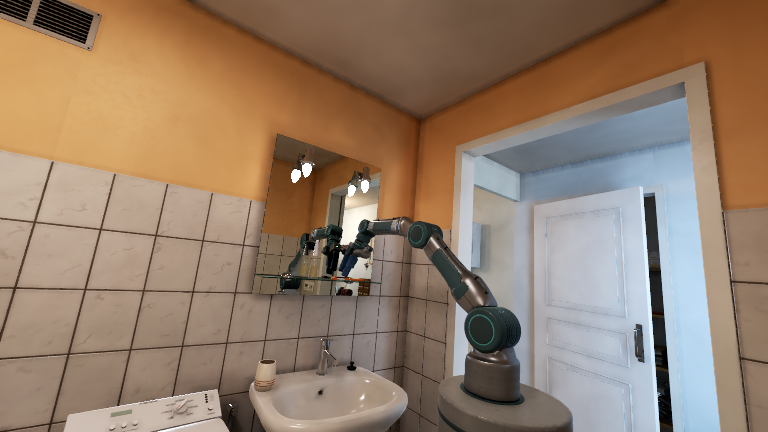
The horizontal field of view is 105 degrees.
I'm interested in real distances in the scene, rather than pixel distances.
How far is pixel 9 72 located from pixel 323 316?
139.3 centimetres

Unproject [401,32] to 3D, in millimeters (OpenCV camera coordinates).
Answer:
(77, -807, 1309)

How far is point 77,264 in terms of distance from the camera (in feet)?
3.191

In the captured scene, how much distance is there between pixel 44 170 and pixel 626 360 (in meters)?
2.965

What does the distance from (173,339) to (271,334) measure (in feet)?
1.185

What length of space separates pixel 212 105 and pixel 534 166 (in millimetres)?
2523

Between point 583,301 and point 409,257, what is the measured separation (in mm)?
1377

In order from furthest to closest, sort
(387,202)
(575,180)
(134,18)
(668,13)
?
(575,180) > (387,202) > (134,18) > (668,13)

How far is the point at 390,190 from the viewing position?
182.0 centimetres

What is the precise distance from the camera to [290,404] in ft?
3.869

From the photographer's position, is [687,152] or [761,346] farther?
[687,152]

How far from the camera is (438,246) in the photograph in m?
1.062

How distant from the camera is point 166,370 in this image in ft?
3.566

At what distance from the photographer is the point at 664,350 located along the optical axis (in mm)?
2183

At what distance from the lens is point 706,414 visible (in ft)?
5.643

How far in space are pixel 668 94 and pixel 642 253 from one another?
124.4 centimetres

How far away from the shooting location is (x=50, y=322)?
3.037 feet

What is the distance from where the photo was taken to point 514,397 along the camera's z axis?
79.2 cm

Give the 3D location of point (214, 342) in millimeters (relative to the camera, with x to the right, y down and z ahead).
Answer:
(-676, 504, 1186)

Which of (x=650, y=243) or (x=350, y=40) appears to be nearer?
(x=350, y=40)

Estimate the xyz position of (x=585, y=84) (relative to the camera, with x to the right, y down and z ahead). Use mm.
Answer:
(832, -543, 1229)

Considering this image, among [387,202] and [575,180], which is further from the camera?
[575,180]

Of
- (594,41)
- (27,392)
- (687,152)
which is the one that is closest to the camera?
(27,392)
